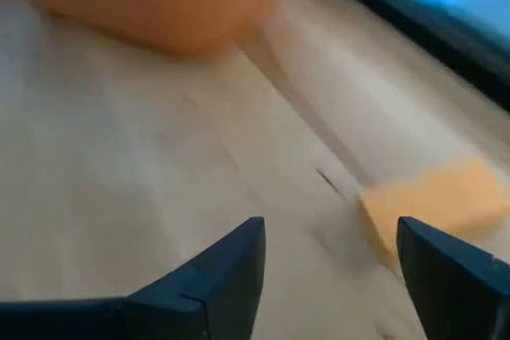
### Estimate the distance from the camera to the small orange block at pixel column 440, row 217. Write numbers in words.
Fourteen centimetres

### can u tell if the small orange block at pixel column 440, row 217 is left or right of gripper
Right

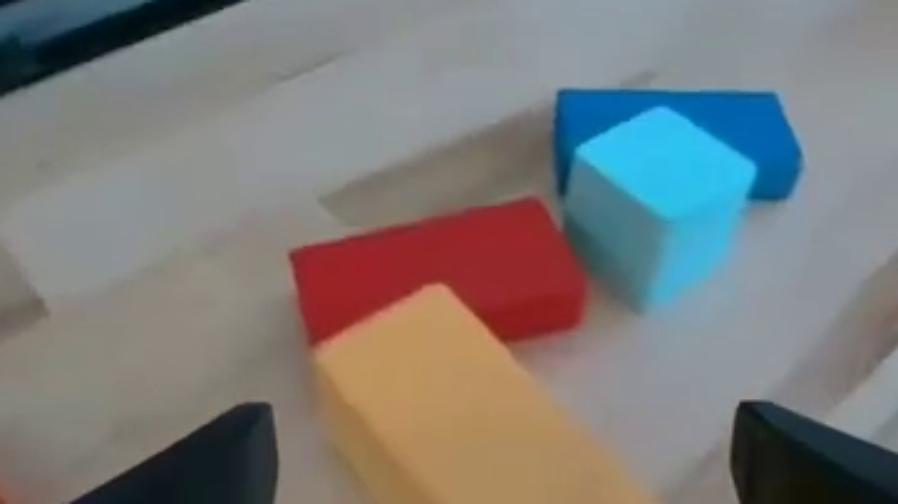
### Estimate the distance from the camera to the orange bar at pixel column 482, row 470. Write numbers in words.
Thirteen centimetres

### can u tell if the teal cube at pixel column 658, row 199 is left or right of gripper
Right

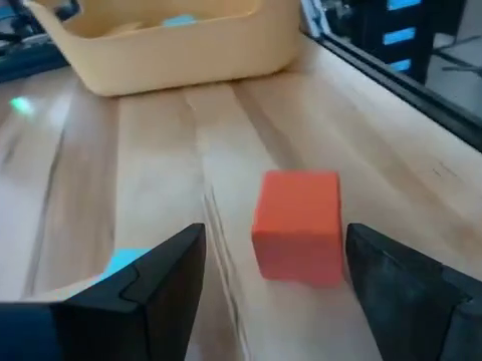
### Estimate the distance from the camera to the yellow bin at pixel column 179, row 41. Write numbers in words.
Twenty-three centimetres

### can u tell if the yellow bin at pixel column 179, row 41 is left or right of gripper
Left

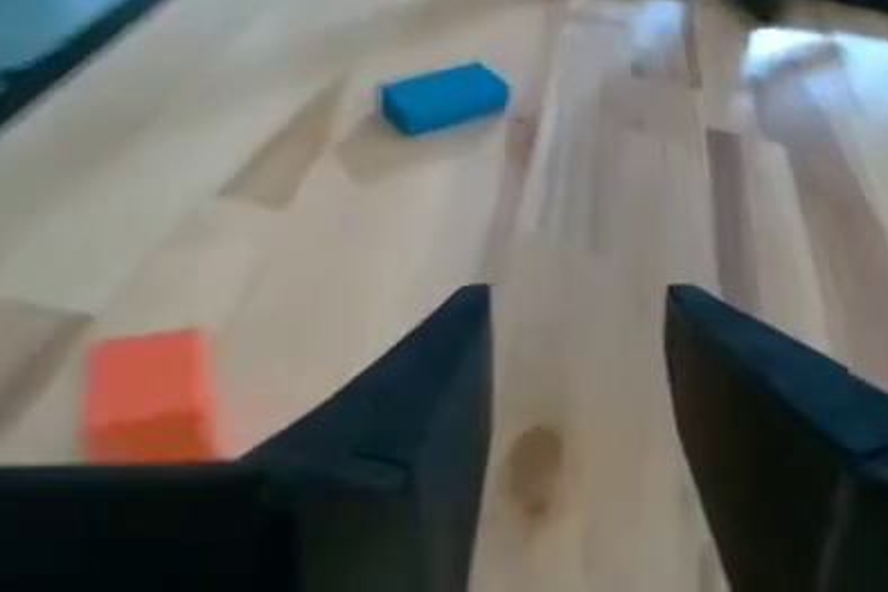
### Estimate the distance from the camera to the red block at pixel column 147, row 395. Write numbers in words.
Twenty centimetres

### can u tell if the red block at pixel column 147, row 395 is left or right of gripper
Left

